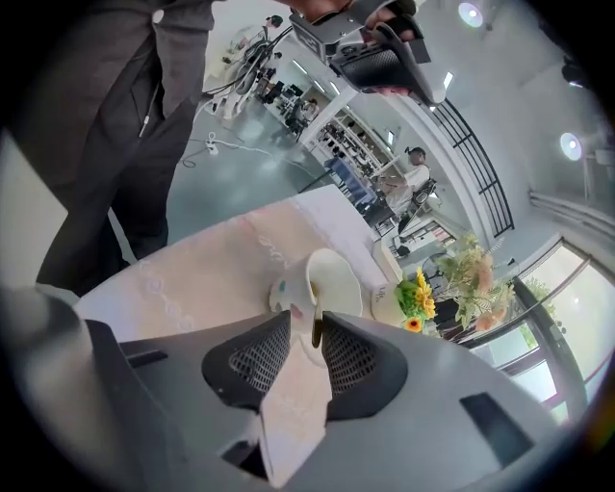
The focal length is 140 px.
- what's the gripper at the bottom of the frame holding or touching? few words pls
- Rim of a white cup, apparently
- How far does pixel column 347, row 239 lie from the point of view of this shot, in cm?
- 46 centimetres
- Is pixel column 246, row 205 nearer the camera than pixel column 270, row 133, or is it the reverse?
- pixel column 246, row 205
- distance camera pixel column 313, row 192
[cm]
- 45 centimetres
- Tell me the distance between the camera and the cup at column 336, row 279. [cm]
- 20 centimetres
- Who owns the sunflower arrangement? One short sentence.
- The photo doesn't show who owns it, so I can't tell.
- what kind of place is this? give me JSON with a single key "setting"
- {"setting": "large indoor workspace or lab"}
